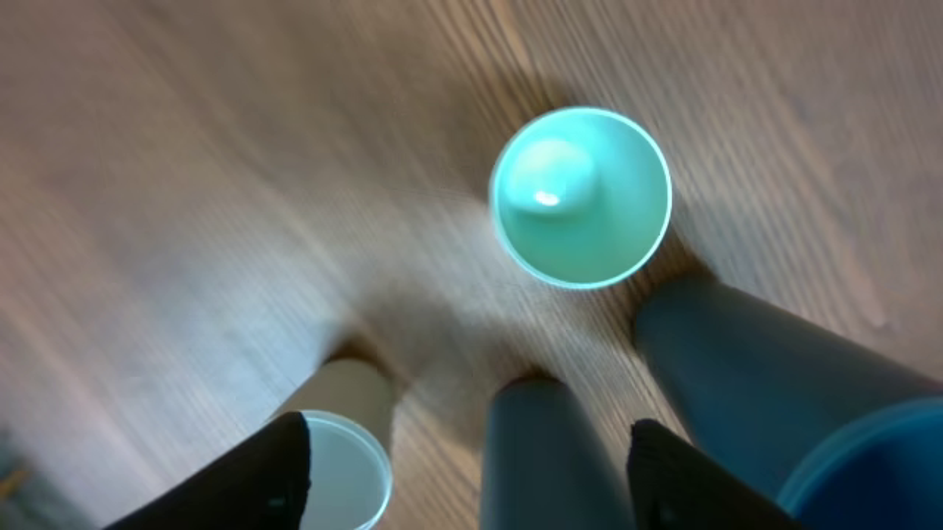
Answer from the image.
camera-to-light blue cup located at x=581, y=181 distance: 0.280 meters
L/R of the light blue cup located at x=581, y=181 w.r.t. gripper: right
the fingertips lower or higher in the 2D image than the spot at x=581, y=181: lower
